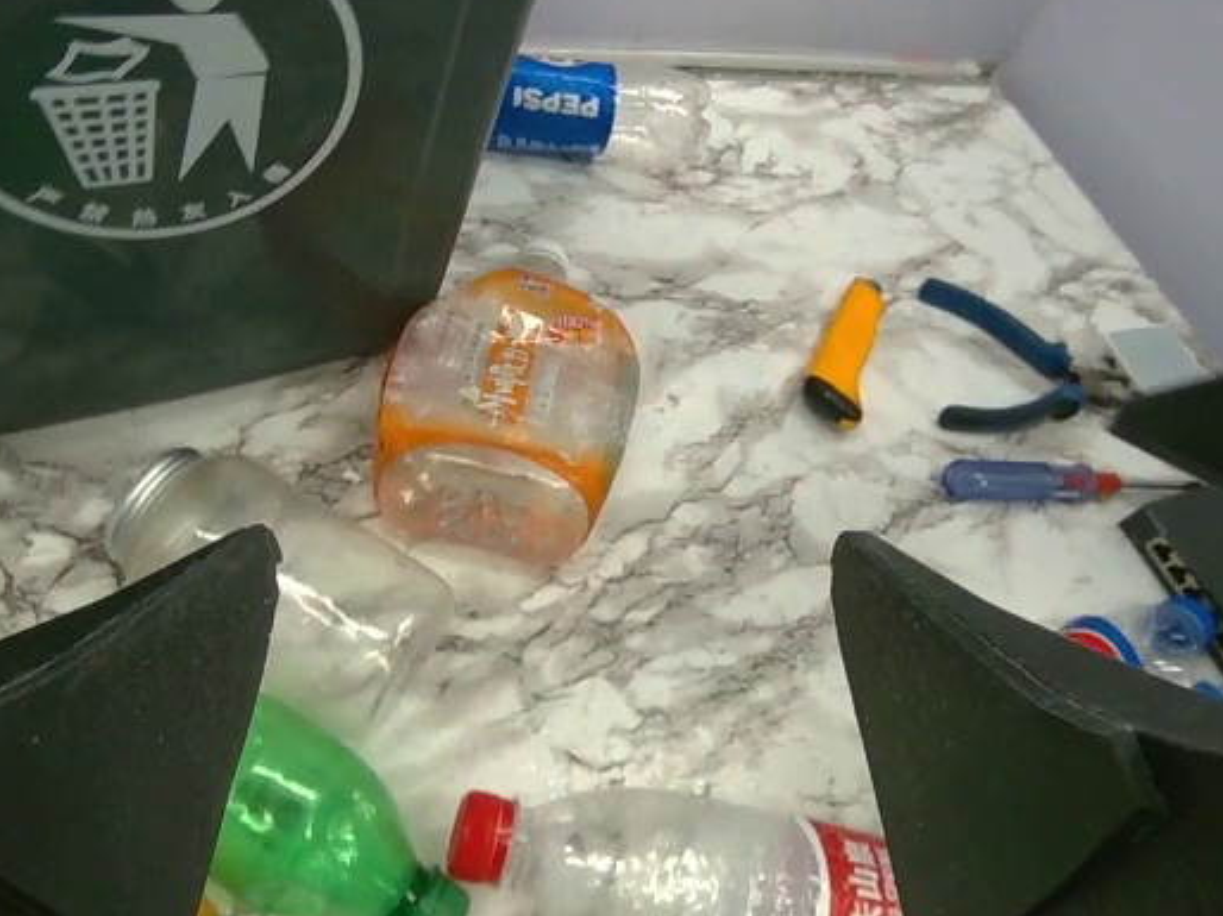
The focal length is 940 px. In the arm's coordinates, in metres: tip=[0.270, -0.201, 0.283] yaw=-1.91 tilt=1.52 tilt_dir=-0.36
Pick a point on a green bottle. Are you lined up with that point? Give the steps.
Green bottle: pixel (315, 850)
Where the gripper would land if lowered straight down: (392, 865)
Error right in the image: about -0.027 m
Error up in the image: about 0.000 m
Image right, in the arm's axes = (cos(yaw), sin(yaw)) = (cos(-1.91), sin(-1.91)) = (-0.333, -0.943)
Image up, in the arm's axes = (-sin(yaw), cos(yaw)) = (0.943, -0.333)
Move = error right * image right + error up * image up = -0.027 * (-0.333, -0.943) + 0.000 * (0.943, -0.333) = (0.009, 0.025) m
Goal = tip + move = (0.270, -0.201) + (0.009, 0.025) = (0.279, -0.176) m
Distance to move = sqrt(0.009^2 + 0.025^2) = 0.027 m
Lined up (within 0.02 m)? 0.027 >= 0.02, so no
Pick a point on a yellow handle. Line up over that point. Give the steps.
Yellow handle: pixel (833, 386)
Where the gripper would land if lowered straight down: (392, 865)
Error right in the image: about 0.219 m
Error up in the image: about 0.269 m
Image right, in the arm's axes = (cos(yaw), sin(yaw)) = (cos(-1.91), sin(-1.91)) = (-0.333, -0.943)
Image up, in the arm's axes = (-sin(yaw), cos(yaw)) = (0.943, -0.333)
Move = error right * image right + error up * image up = 0.219 * (-0.333, -0.943) + 0.269 * (0.943, -0.333) = (0.181, -0.296) m
Goal = tip + move = (0.270, -0.201) + (0.181, -0.296) = (0.451, -0.497) m
Distance to move = sqrt(0.181^2 + (-0.296)^2) = 0.347 m
Lined up already (within 0.02 m)? 0.347 >= 0.02, so no
